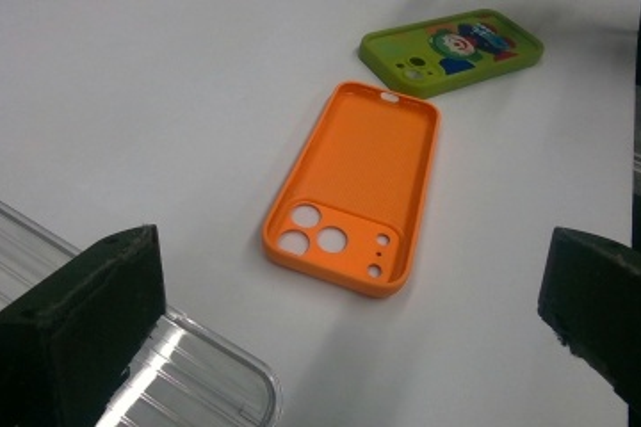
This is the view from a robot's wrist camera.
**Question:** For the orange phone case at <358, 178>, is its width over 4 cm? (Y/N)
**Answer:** Y

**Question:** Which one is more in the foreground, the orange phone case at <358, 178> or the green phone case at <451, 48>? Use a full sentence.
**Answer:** Between the green phone case at <451, 48> and the orange phone case at <358, 178>, the nearer to the camera turns out to be the orange phone case.

